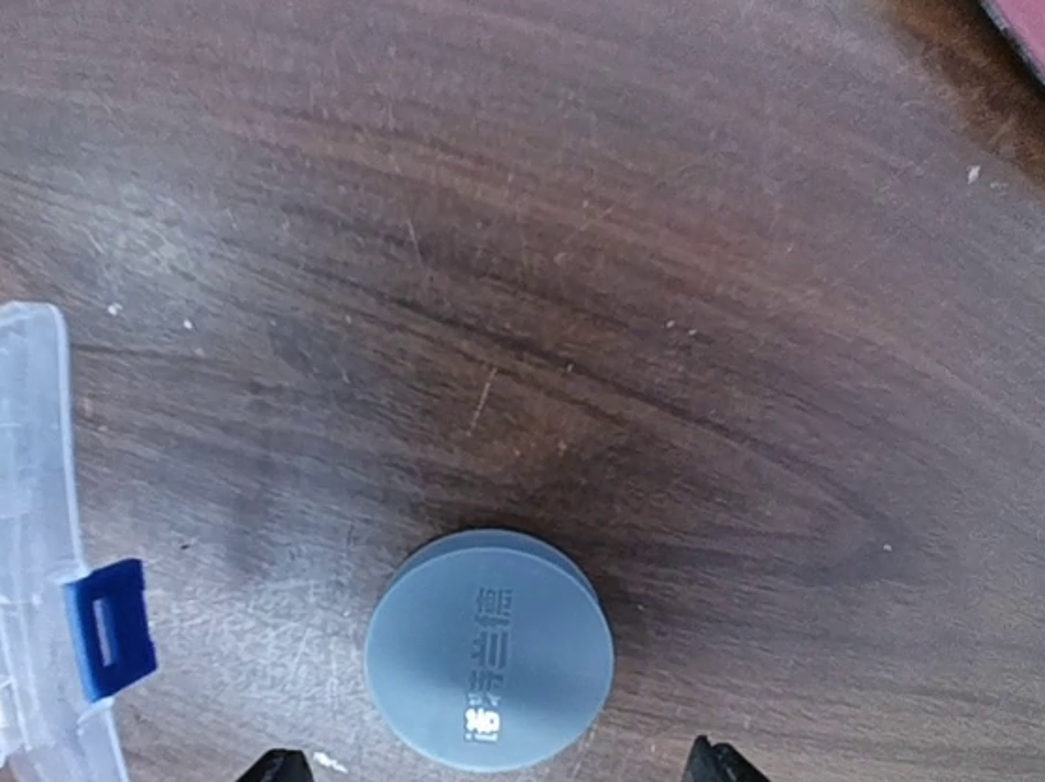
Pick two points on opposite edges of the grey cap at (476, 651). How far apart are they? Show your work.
Actual size: about 5.0 cm
Opposite edges: (364, 651), (614, 651)
Size in the image = 614 - 364 = 250 px
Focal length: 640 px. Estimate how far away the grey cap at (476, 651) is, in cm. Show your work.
Distance = focal length * actual size / size in the image = 640 * 5.0 / 250 = 12.8 cm
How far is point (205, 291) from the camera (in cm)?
13.5
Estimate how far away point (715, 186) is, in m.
0.132
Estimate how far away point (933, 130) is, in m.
0.129
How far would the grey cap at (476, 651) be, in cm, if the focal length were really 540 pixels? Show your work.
Distance = focal length * actual size / size in the image = 540 * 5.0 / 250 = 10.8 cm
